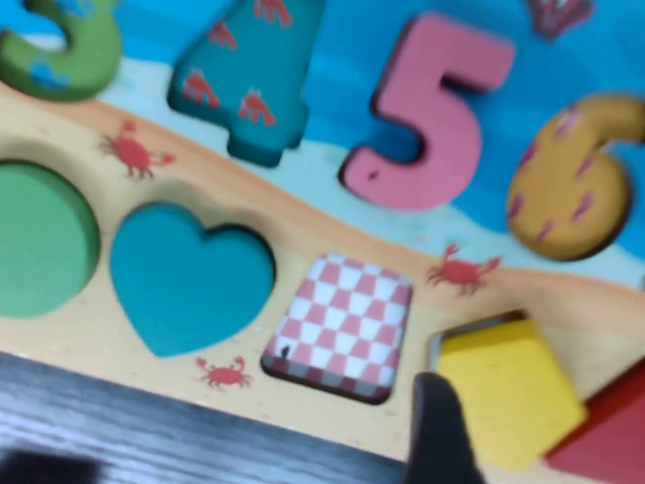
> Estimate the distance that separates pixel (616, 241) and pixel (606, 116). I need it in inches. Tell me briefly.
I'd say 0.9 in.
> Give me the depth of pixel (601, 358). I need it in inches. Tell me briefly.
Pixel (601, 358) sits about 4.8 in away.
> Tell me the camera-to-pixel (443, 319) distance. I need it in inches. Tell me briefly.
Somewhere near 4.6 in.
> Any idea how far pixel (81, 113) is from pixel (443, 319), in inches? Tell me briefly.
The distance is about 3.0 in.
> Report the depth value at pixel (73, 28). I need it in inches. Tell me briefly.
Estimated at 4.0 in.
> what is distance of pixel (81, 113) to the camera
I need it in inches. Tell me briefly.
Around 4.1 in.
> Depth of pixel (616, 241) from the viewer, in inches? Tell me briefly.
Maybe 4.5 in.
